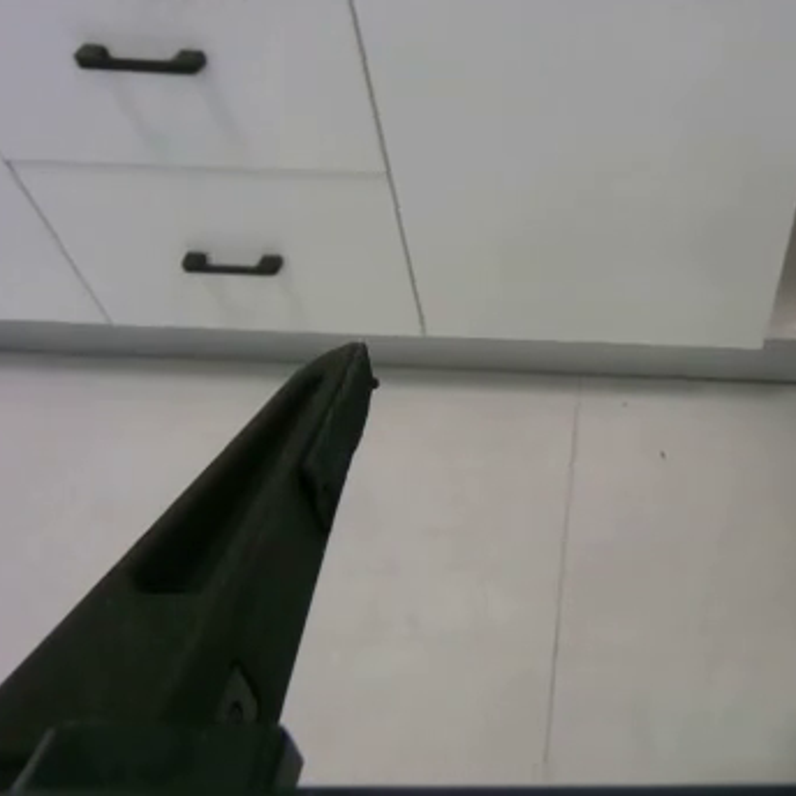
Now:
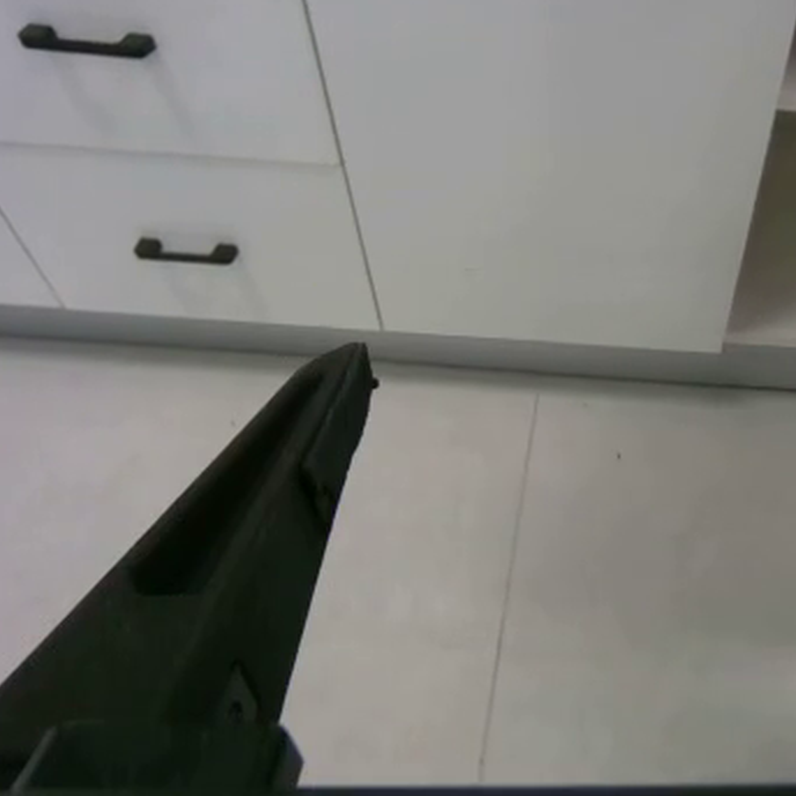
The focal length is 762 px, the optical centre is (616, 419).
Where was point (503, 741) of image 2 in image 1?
[563, 742]
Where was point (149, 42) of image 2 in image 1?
[200, 59]
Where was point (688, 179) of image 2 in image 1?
[733, 176]
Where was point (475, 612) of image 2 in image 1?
[528, 613]
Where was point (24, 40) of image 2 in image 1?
[79, 60]
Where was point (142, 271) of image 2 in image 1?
[188, 285]
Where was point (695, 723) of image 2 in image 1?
[754, 719]
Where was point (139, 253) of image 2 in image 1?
[186, 267]
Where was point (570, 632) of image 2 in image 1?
[624, 632]
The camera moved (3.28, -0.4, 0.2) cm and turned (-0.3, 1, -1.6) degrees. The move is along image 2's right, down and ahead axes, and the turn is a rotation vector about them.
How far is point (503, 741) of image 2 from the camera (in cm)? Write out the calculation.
Same point in image 1: (563, 742)
Lens distortion: small
With the camera's turn undone = (563, 742) rotated by (0.3, -1, 1.6) degrees = (541, 736)
Parallax in x = 541 - 503 = 38 px
Pixels from centre = 541 - 616 = -75 px
Depth = (focal length * move right - pixels from centre * move ahead) / parallax = (762 * 3.28 - (-75) * 0.2) / 38 = (2499.36 - (-15)) / 38 = 2514.36 / 38 = 66.2 cm
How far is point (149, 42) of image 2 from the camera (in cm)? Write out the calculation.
Same point in image 1: (200, 59)
Lens distortion: too large to triangulate
Estimated depth ~ 58.6 cm
